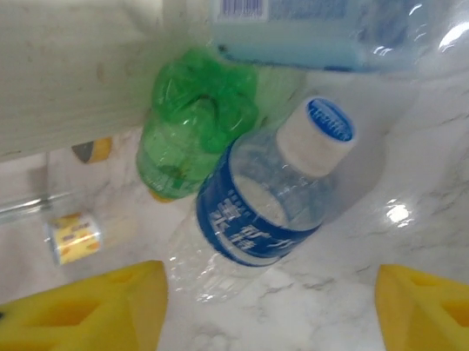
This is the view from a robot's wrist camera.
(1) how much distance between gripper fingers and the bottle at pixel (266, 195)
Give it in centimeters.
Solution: Around 6.1 cm to the bottle at pixel (266, 195).
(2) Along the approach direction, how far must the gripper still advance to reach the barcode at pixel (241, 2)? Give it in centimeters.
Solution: Approximately 7.7 cm.
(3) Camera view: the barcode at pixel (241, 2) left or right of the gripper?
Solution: Left, no doubt.
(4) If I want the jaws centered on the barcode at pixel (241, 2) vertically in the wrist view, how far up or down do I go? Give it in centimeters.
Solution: Moving 6.8 cm up aligns it.
